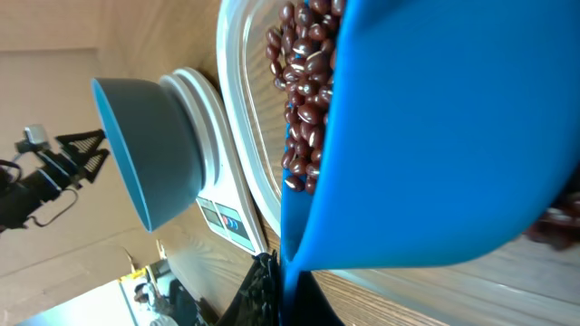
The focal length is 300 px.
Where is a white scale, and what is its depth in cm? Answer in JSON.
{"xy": [224, 197], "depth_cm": 32.9}
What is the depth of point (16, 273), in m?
0.884
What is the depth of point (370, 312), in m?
0.219
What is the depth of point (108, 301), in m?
2.871
